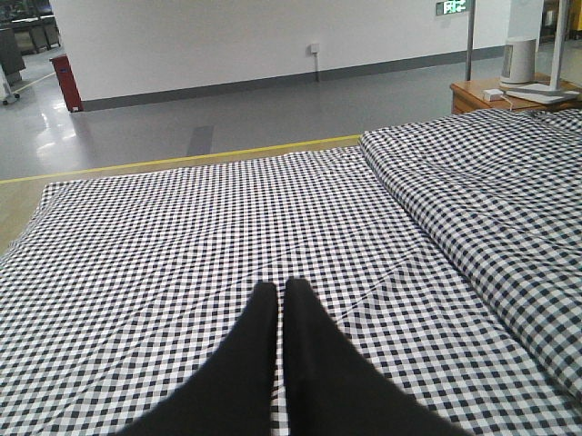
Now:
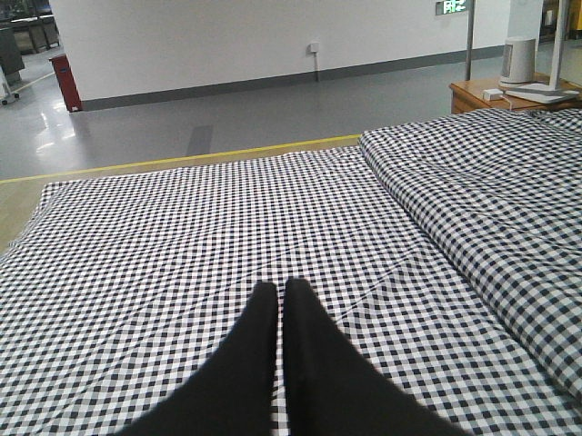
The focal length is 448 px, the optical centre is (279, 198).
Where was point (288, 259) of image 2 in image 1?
[289, 259]
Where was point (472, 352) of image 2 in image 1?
[472, 352]
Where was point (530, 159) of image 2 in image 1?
[530, 159]
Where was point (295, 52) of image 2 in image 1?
[295, 52]
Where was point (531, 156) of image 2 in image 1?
[531, 156]
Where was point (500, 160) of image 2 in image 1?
[501, 160]
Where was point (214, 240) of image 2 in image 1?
[214, 240]
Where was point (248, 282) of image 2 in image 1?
[249, 281]
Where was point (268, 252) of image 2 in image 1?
[269, 251]
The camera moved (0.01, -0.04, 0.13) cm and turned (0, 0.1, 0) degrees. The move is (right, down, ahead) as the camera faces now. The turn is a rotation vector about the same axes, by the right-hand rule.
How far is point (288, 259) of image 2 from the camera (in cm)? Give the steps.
Match in image 1: (289, 259)
Lens distortion: small
With the camera's turn undone = (289, 259) rotated by (0, -0.1, 0) degrees = (288, 259)
Shift in x = 288 - 288 = 0 px, too small to triangulate
Depth by eye: about 94.1 cm
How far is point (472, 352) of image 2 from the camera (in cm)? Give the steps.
Match in image 1: (472, 352)
Lens distortion: small
With the camera's turn undone = (472, 352) rotated by (0, -0.1, 0) degrees = (471, 352)
Shift in x = 471 - 472 = -1 px, too small to triangulate
Depth by eye: about 66.1 cm
